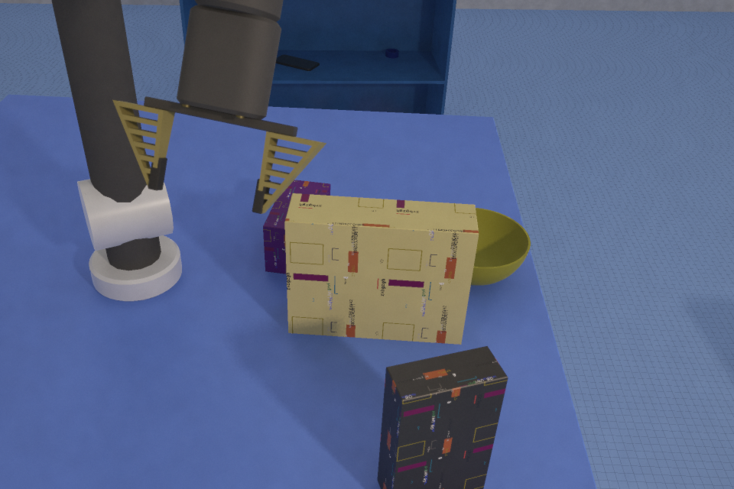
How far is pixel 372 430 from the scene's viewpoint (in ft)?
2.511

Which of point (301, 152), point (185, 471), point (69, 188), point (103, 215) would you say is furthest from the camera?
point (69, 188)

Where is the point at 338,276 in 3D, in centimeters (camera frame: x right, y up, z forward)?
(-3.3, -3.7, 82.7)

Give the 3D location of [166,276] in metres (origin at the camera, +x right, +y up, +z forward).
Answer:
(-0.262, -0.041, 0.924)

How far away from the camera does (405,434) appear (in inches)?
24.26

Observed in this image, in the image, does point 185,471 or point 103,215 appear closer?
point 185,471

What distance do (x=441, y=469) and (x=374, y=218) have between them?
0.281m

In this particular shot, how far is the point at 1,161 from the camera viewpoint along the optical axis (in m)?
1.199

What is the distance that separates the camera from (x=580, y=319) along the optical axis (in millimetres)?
1909

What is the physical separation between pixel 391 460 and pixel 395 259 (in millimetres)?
241

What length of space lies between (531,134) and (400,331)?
6.898ft

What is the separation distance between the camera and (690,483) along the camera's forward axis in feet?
4.907

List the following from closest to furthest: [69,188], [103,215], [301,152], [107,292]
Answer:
[301,152]
[103,215]
[107,292]
[69,188]

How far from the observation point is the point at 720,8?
4.230 metres

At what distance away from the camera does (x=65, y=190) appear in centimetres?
113.3

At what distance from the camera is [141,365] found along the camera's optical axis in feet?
2.721

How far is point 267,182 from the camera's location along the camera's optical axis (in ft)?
1.396

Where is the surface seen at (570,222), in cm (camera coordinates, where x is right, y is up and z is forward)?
(66.0, 7.1, 229.7)

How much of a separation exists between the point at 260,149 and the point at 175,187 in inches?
7.29

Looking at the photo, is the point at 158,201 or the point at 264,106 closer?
the point at 264,106

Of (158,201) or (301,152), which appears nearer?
(301,152)

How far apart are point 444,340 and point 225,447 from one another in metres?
0.295
